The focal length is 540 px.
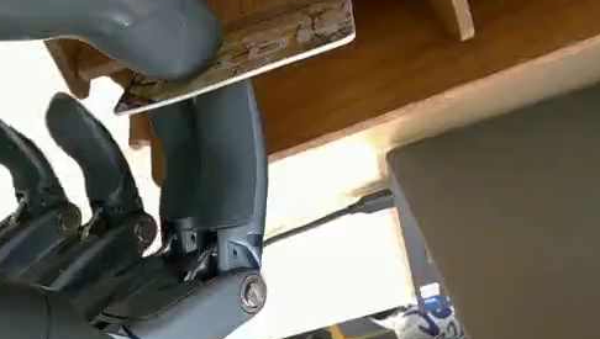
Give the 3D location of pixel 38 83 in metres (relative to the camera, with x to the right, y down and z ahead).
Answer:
(-0.144, -0.048, 0.279)

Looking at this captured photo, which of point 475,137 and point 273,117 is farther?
point 475,137

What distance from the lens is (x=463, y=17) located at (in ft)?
0.461

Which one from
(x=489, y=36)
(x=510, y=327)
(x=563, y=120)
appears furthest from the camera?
(x=563, y=120)

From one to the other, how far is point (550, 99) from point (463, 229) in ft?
0.392

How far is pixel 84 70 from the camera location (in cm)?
14.4

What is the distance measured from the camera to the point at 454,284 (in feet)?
0.856

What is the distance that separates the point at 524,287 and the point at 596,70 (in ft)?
0.511

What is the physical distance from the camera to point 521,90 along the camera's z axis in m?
0.335

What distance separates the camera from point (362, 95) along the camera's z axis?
14.8cm

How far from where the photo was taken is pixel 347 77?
154 mm

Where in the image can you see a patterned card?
(263,43)

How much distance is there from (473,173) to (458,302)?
93mm

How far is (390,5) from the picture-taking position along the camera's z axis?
16.7 cm

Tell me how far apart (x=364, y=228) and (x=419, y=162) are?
110 mm

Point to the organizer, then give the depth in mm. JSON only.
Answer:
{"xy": [547, 30], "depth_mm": 143}

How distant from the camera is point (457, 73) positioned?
0.466ft

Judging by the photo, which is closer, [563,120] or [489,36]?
[489,36]

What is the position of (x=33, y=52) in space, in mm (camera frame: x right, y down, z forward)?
(-141, -62, 266)
